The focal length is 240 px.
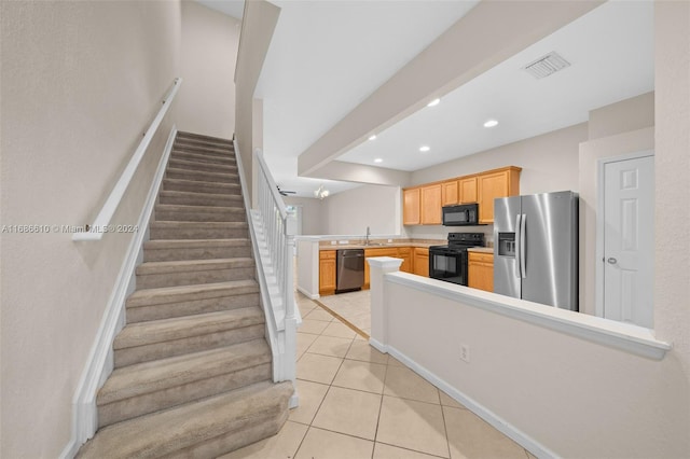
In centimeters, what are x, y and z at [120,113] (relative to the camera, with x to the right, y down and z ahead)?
(-155, -80, 168)

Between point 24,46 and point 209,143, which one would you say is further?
point 209,143

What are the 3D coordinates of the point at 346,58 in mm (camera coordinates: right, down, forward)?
(13, -1367, 1950)

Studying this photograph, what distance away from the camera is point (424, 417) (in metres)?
1.56

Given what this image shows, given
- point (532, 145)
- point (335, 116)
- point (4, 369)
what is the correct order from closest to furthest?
point (4, 369)
point (335, 116)
point (532, 145)

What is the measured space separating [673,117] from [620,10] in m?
1.17

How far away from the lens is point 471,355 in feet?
5.35

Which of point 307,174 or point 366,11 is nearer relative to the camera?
point 366,11

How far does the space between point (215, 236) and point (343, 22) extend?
7.31 feet

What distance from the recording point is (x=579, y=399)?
1.16 meters

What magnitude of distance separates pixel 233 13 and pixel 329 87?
4.76 m

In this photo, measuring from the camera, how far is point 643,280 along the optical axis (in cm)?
229

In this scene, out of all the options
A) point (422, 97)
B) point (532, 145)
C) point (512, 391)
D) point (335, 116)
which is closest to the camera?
point (512, 391)

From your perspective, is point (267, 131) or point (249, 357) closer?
point (249, 357)

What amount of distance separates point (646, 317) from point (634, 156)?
1.53m

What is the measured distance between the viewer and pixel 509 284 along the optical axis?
10.4 ft

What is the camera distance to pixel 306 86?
92.5 inches

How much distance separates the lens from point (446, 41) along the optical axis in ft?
5.49

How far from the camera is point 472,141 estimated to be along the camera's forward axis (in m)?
3.81

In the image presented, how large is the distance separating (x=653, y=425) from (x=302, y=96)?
3.12 m

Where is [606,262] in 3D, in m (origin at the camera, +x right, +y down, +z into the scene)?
(2.72, 0.34, 2.53)

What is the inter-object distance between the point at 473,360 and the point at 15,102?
2518 mm

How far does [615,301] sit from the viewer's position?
247 centimetres
